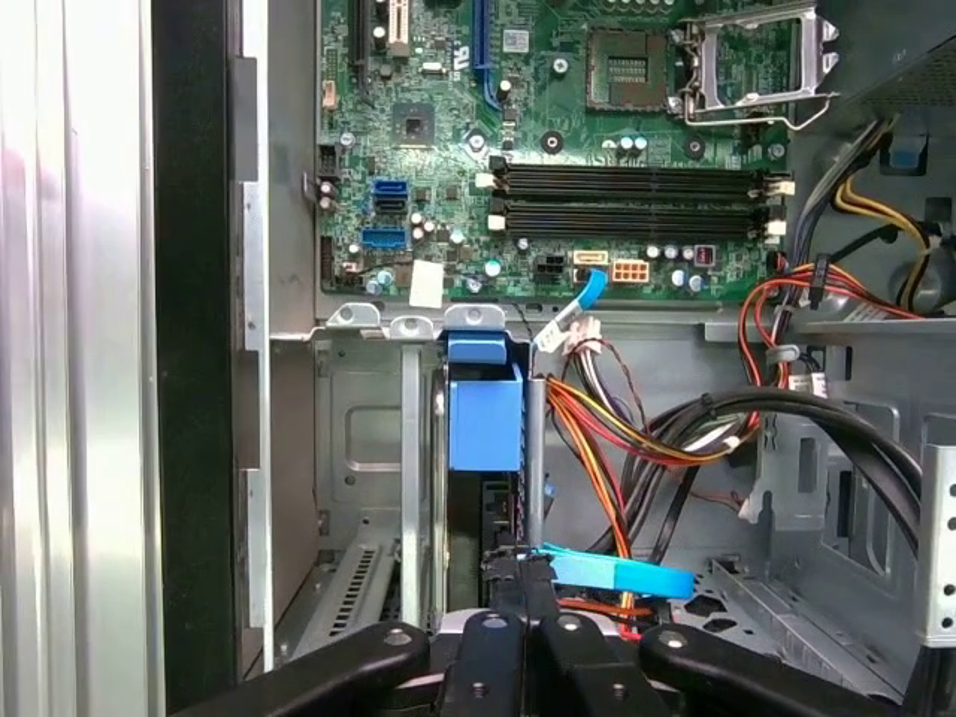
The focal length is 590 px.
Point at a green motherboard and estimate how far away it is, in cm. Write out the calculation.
Position in the image: (486, 126)
Edges: (317, 150), (786, 150)
Apparent size = 786 - 317 = 469 px
True size ~ 24.2 cm
Distance from the camera = focal length * true size / apparent size = 590 * 24.2 / 469 = 30.4 cm
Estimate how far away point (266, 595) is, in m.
0.161
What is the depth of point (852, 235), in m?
0.321
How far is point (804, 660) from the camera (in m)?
0.233
